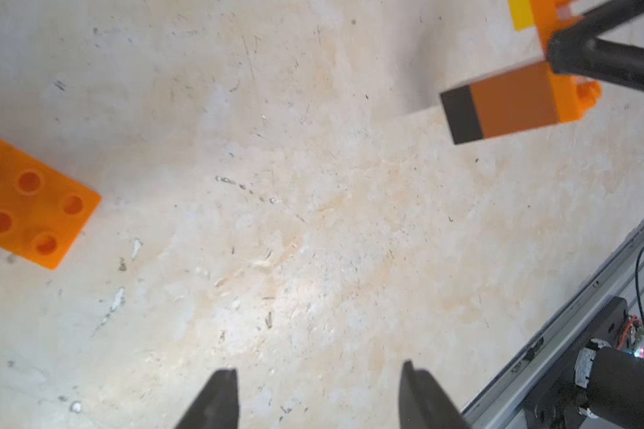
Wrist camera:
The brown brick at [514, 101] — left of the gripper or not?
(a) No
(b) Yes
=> (a) No
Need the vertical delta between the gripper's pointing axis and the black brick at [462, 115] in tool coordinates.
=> 0.9 cm up
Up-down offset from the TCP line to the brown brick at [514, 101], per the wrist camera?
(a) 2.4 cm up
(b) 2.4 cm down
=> (a) 2.4 cm up
